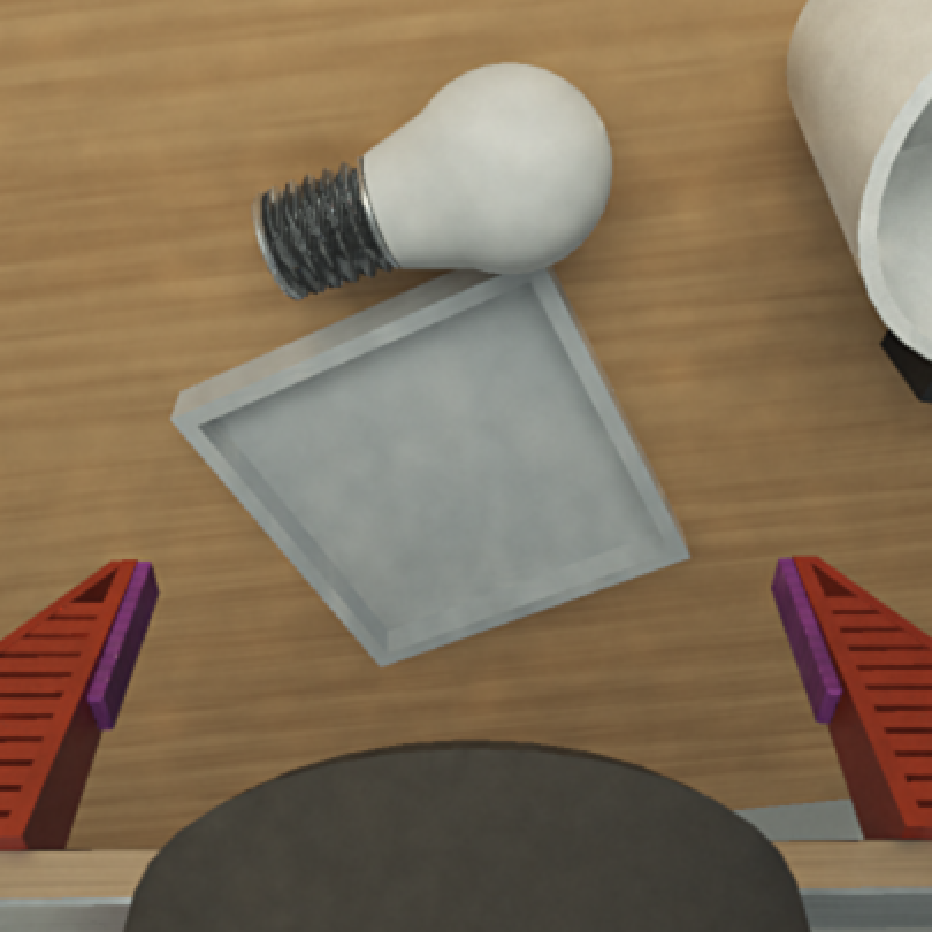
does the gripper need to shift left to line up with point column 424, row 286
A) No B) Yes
B) Yes
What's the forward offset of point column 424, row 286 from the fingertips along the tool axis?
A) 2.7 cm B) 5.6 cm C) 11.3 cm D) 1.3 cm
C) 11.3 cm
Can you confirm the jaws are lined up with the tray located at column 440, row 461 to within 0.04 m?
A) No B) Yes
A) No
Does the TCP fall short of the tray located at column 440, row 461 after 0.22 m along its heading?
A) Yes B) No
B) No
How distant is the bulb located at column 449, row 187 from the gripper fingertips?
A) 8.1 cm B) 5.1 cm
A) 8.1 cm
